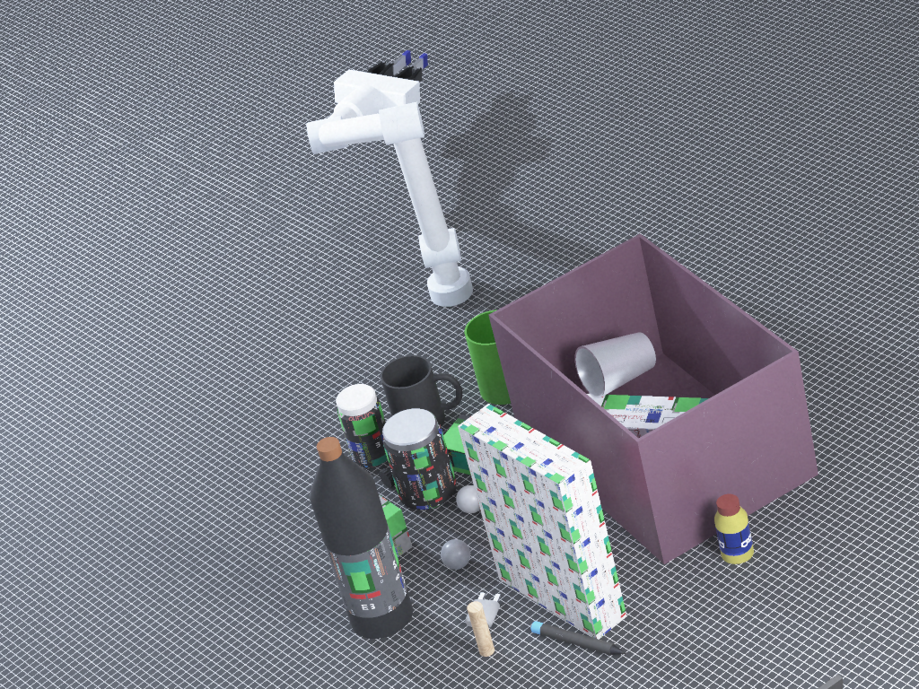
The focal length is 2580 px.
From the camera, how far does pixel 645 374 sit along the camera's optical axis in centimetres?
380.6

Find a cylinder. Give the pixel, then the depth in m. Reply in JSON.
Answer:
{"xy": [480, 629], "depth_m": 3.386}

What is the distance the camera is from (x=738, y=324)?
3.546 meters

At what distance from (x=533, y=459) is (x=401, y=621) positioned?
13.92 inches

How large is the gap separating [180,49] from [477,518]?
1.558m

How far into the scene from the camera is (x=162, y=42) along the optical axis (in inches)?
192.61

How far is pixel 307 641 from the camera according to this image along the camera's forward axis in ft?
11.518

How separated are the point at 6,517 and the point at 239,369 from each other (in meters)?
0.433

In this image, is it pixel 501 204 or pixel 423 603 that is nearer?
pixel 423 603

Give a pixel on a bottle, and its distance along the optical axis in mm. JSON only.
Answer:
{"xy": [359, 545], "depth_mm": 3384}

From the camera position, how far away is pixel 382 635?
348.3 cm

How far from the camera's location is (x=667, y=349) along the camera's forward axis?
3.815m

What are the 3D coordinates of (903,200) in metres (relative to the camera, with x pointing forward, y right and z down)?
(4.015, 0.690, -0.224)

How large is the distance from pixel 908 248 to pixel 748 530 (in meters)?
0.686

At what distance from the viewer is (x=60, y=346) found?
4.178 metres

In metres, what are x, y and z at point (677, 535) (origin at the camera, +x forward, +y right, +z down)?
(3.471, 0.292, 0.256)

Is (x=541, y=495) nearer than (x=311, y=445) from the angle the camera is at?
Yes

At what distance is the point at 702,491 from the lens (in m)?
3.457

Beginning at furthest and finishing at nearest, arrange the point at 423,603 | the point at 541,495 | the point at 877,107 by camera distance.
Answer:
the point at 877,107, the point at 423,603, the point at 541,495
